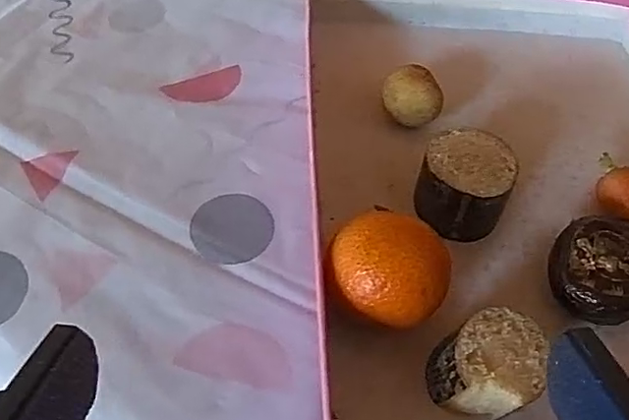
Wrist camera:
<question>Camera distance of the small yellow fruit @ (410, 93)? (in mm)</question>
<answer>It's roughly 241 millimeters from the lens.</answer>
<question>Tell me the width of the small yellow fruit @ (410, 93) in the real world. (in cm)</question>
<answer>Maybe 2.4 centimeters.</answer>
